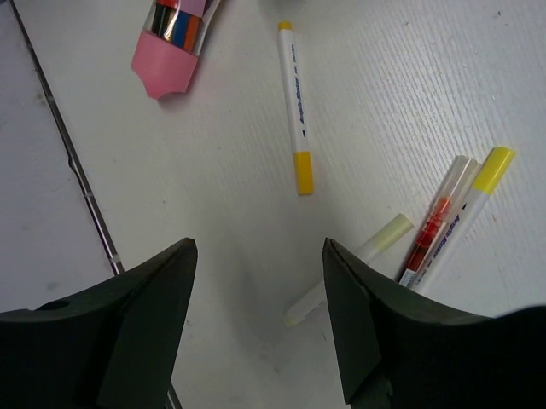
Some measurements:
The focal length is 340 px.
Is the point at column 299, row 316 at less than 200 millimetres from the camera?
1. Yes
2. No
2.
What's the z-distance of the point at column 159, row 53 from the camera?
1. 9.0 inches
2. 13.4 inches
1.
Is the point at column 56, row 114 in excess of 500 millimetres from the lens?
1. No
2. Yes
1.
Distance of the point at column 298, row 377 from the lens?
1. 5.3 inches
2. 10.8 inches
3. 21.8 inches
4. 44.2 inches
2.
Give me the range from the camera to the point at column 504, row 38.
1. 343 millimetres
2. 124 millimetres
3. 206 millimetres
3.
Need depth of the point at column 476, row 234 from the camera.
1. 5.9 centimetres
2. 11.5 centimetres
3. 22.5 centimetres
3.
